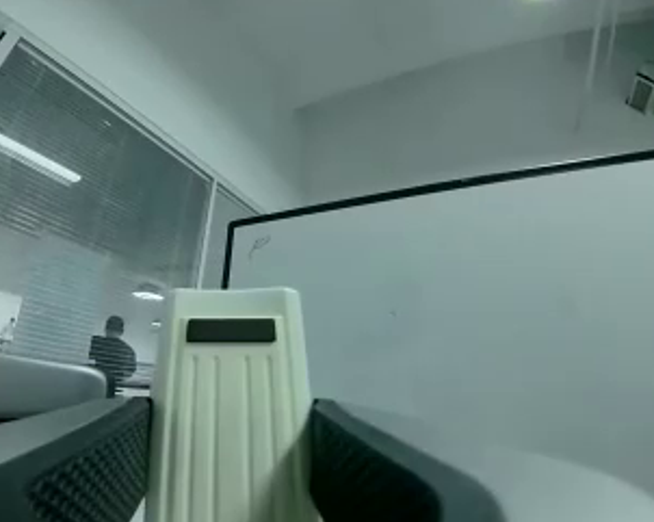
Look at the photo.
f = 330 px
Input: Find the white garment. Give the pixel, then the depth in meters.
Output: No white garment visible.
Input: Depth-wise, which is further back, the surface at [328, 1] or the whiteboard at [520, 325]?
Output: surface at [328, 1]
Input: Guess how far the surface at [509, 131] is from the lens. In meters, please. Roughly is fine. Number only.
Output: 2.4
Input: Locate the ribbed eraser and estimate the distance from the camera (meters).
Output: [232, 453], 0.1 metres
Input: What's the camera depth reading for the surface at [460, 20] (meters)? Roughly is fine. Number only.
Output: 2.2
